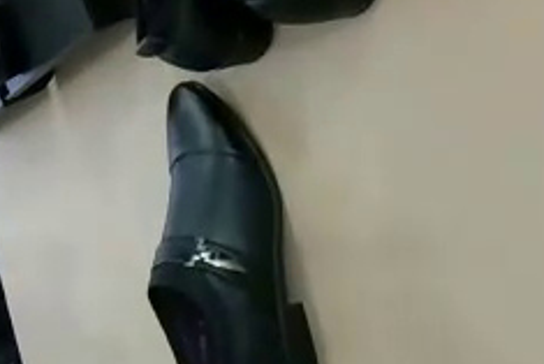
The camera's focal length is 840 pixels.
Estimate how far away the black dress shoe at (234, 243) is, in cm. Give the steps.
Physical span ≈ 10.3 cm
Opposite edges: (155, 261), (284, 233)
Span in pixels = √((284 - 155)² + (261 - 233)²) = 132 px
Depth = focal length × physical span / span in pixels = 840 × 10.3 / 132 = 65.5 cm
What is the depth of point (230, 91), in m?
0.675
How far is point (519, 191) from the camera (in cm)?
48.4
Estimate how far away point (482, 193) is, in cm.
50.5
